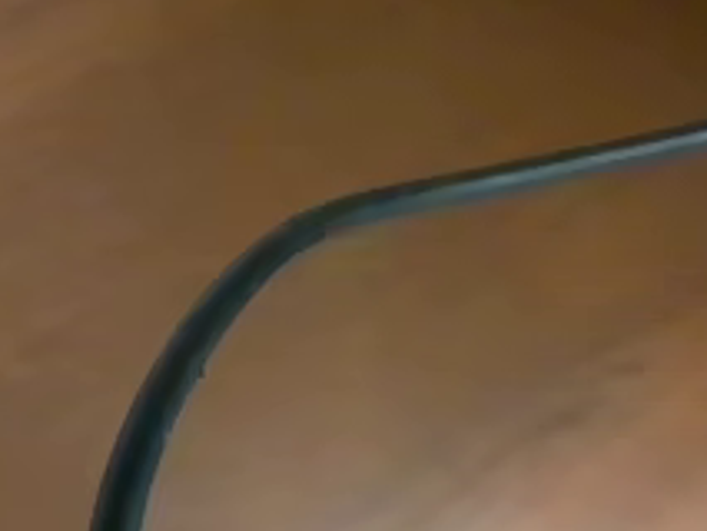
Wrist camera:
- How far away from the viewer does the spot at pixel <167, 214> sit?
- Its depth is about 49.5 centimetres.
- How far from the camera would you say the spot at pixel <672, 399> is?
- 60.1 centimetres or so.
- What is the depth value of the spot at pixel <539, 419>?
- Depth: 55.5 centimetres.
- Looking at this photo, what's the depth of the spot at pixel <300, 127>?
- The depth is 55.0 centimetres.
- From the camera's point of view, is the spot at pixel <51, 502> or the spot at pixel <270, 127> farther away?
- The spot at pixel <270, 127> is more distant.
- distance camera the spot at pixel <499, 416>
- Roughly 54.4 centimetres from the viewpoint.
